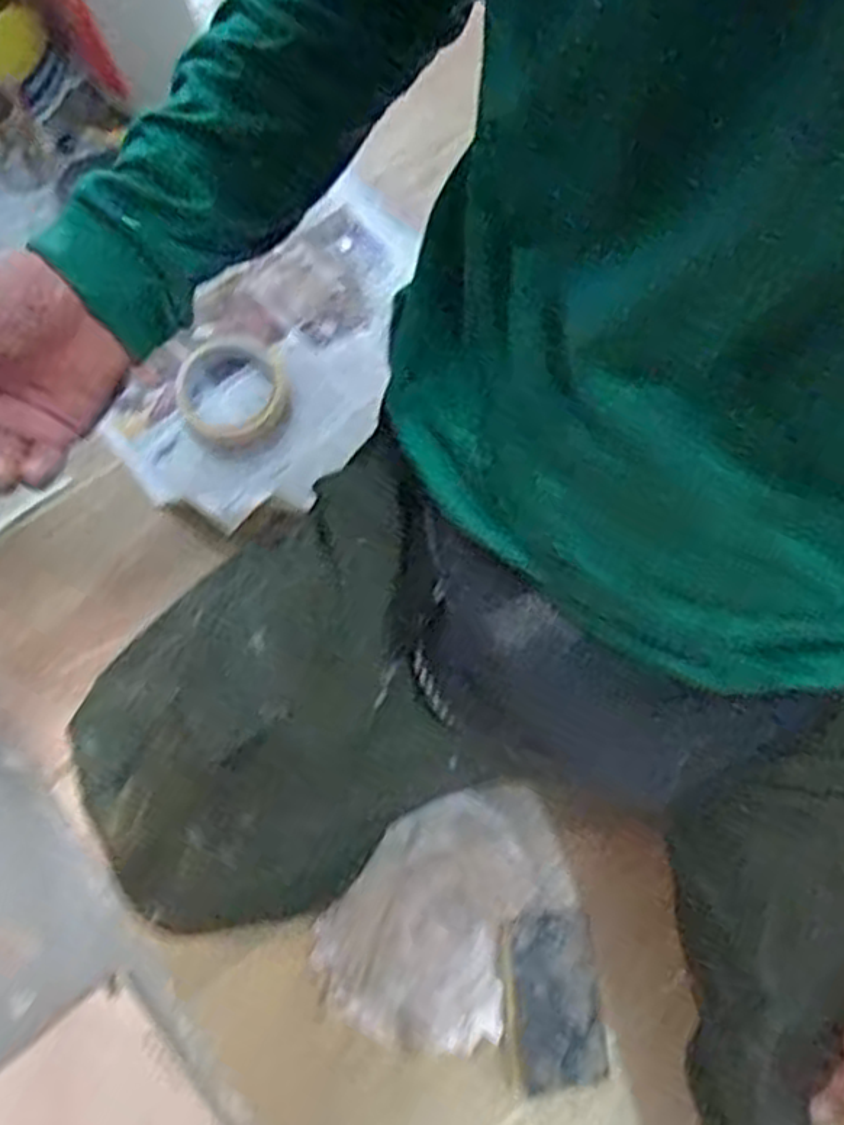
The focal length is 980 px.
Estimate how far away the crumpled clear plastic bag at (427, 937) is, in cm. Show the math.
Edge pixels: (522, 787), (379, 1042)
True size ≈ 21.9 cm
Size in the image = √((522 − 379)² + (1042 − 787)²) = 292 px
Depth = focal length × true size ÷ size in the image = 980 × 21.9 ÷ 292 = 73.5 cm
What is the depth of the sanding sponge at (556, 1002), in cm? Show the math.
Edge pixels: (538, 911), (568, 1090)
True size ≈ 13.3 cm
Size in the image = √((568 − 538)² + (1090 − 911)²) = 181 px
Depth = focal length × true size ÷ size in the image = 980 × 13.3 ÷ 181 = 72.0 cm
